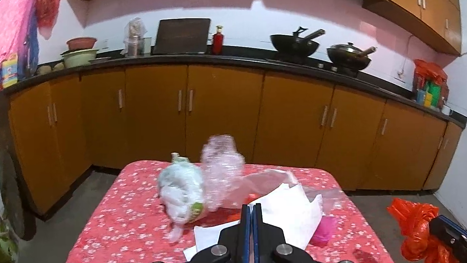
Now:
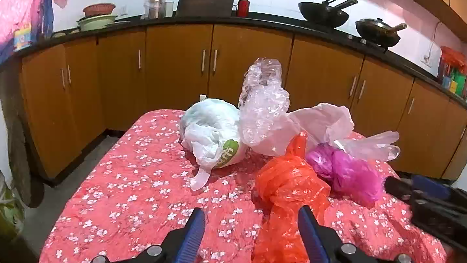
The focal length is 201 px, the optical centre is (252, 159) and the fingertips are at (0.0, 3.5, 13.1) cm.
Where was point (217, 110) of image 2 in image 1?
[186, 175]
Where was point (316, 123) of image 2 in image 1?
[267, 183]
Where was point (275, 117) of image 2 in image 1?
[231, 181]
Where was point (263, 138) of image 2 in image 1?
[223, 198]
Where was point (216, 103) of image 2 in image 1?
[185, 167]
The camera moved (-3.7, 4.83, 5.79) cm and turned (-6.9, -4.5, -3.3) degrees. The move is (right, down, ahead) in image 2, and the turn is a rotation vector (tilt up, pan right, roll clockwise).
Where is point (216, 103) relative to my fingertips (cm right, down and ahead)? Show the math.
In image 1: (185, 167)
Lens distortion: too large to triangulate
Depth ≈ 27.7 cm
Right of the camera ≈ -5.2 cm
Down from the camera ≈ -8.1 cm
Offset = (right, down, depth) − fingertips = (-5.2, -8.1, 27.7) − (0.0, 3.5, 13.1) = (-5.2, -11.6, 14.6) cm
Between the fingers? no
